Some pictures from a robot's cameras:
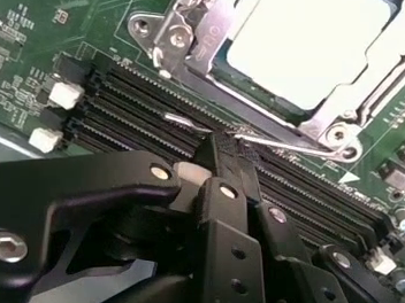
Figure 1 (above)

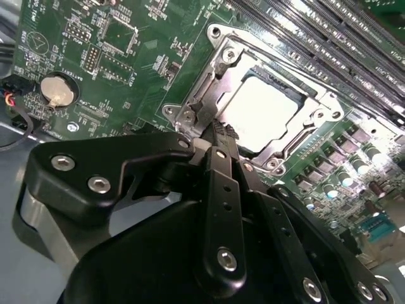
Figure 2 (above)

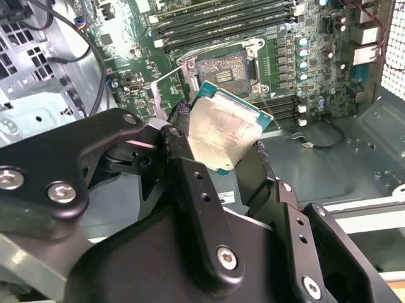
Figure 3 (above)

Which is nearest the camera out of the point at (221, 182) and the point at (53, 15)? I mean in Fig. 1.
The point at (221, 182).
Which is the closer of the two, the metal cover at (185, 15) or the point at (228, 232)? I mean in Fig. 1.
The point at (228, 232).
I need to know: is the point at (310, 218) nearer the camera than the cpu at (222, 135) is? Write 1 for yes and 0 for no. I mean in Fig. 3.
1
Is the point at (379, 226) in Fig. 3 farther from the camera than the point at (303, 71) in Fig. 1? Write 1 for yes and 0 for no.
1
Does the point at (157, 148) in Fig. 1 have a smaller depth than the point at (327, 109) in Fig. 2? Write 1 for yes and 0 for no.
0
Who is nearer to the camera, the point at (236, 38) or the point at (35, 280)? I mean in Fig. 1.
The point at (35, 280).
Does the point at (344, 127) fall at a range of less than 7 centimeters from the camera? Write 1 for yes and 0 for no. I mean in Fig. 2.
0
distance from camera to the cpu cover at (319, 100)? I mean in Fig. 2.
15.6 centimeters.
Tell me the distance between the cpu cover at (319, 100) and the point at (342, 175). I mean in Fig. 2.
6.7 centimeters.
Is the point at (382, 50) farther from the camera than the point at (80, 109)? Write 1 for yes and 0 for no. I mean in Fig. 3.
0
